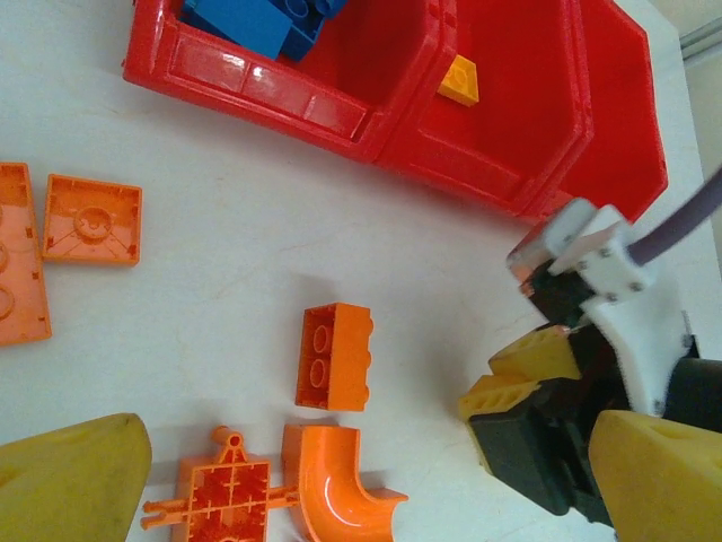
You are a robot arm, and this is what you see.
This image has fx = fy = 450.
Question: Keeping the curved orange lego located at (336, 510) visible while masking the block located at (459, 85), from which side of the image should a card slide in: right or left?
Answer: Right

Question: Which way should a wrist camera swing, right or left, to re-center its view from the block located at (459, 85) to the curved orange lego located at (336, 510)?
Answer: Left

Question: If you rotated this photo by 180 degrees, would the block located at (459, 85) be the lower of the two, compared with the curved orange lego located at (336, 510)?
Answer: Yes

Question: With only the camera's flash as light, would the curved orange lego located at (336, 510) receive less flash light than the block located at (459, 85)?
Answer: No

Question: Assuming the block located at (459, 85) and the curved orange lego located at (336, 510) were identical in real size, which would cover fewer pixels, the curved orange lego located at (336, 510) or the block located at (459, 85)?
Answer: The block

